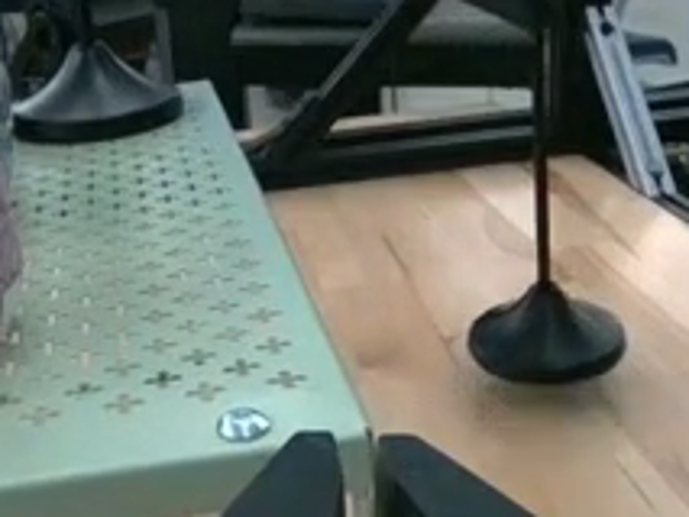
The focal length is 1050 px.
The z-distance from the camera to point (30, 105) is 404 mm.
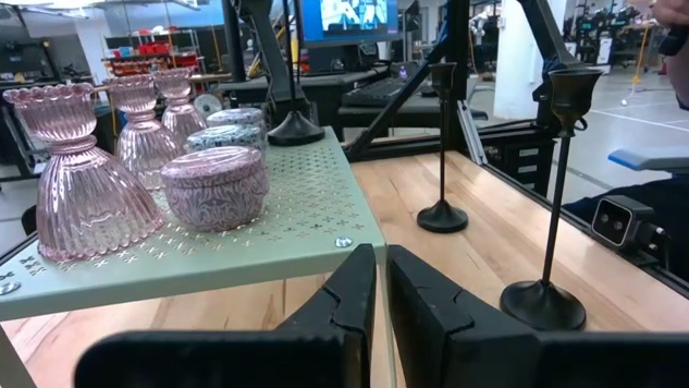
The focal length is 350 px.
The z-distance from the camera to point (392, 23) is 1438 mm.
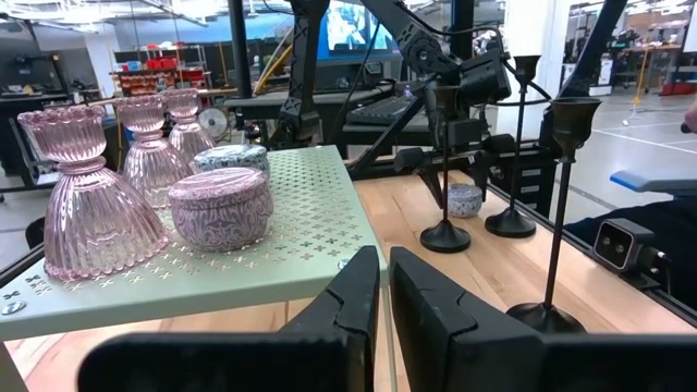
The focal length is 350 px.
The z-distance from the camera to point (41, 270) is 212 mm.
